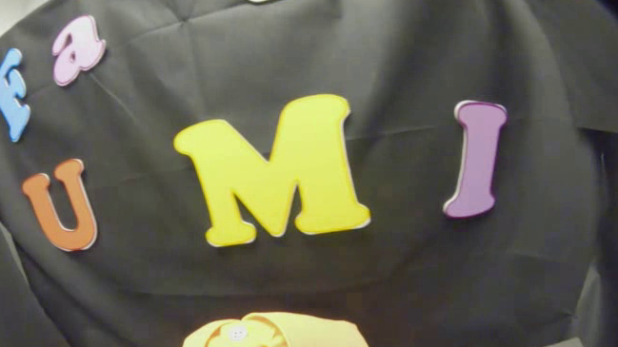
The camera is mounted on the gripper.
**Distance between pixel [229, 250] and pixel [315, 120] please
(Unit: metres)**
Approximately 0.385 metres.

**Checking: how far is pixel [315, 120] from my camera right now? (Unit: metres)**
Pixel [315, 120] sits about 0.611 metres away.

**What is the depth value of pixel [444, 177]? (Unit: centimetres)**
Roughly 64.2 centimetres from the viewpoint.

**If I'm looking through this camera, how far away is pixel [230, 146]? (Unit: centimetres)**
Approximately 62.5 centimetres.

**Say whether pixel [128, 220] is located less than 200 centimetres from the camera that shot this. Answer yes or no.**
Yes.

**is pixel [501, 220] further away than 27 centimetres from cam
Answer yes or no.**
Yes.

